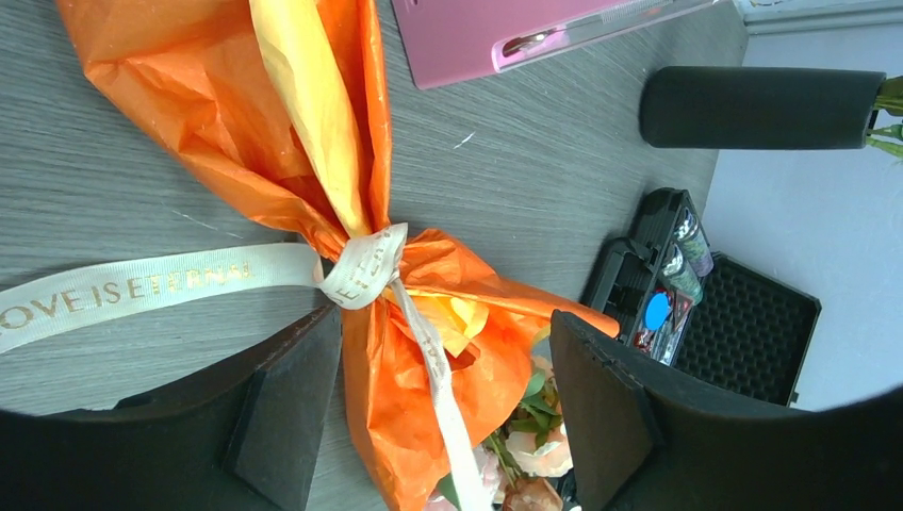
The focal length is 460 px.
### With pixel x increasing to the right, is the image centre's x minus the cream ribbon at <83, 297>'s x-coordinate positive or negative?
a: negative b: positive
b

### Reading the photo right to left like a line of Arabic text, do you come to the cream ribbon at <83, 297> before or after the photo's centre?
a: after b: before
a

